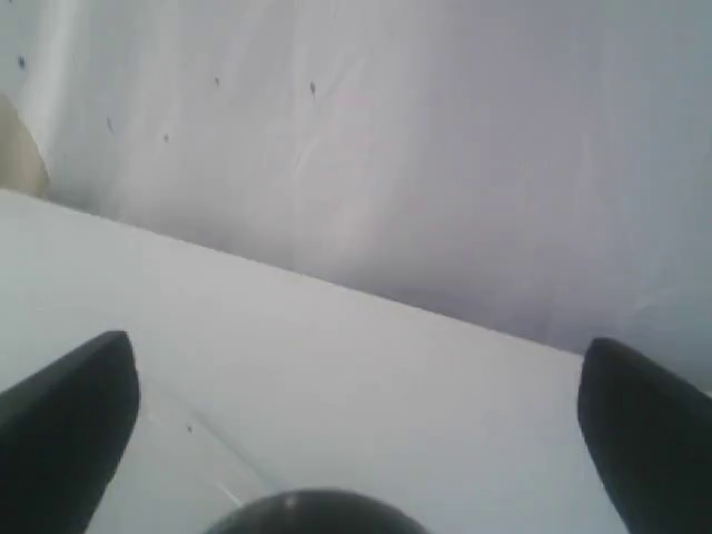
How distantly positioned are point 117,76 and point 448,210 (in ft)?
1.220

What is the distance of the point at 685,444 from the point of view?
0.075m

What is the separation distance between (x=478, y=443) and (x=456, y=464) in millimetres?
24

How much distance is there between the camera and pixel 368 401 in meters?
0.378

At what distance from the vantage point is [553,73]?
40.8 centimetres

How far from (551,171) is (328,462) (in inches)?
10.83

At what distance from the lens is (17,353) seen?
1.325 feet

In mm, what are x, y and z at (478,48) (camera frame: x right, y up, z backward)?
(95, 149, -423)

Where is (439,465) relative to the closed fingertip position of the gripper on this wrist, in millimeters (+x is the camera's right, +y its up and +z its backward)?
(50, -100, -213)

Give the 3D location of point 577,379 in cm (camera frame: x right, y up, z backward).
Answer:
(4.0, -2.4, -9.8)

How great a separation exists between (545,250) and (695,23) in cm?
19.2

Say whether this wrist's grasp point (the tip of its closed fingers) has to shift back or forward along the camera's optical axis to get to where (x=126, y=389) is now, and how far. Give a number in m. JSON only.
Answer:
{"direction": "back", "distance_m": 0.024}

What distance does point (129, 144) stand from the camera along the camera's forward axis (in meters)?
0.605

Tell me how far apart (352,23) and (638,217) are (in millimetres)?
274

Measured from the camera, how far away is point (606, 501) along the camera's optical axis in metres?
0.089

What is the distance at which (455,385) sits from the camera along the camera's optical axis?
39.7cm

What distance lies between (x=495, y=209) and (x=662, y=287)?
0.466 ft

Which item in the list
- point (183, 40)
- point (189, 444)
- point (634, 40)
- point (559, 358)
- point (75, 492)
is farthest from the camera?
point (183, 40)

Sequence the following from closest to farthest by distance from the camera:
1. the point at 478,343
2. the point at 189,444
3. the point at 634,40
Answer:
1. the point at 189,444
2. the point at 634,40
3. the point at 478,343

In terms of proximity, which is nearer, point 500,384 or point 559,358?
point 559,358

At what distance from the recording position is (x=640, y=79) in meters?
0.389

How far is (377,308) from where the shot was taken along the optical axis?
48.1 centimetres

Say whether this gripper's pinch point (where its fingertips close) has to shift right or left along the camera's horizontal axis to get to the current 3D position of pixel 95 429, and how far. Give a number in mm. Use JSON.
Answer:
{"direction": "left", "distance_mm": 42}

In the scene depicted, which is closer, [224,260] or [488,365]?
[488,365]

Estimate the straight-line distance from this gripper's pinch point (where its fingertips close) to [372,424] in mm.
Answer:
253

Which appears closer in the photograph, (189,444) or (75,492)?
(75,492)

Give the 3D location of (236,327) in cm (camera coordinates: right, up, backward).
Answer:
(-9.6, -6.8, -44.5)
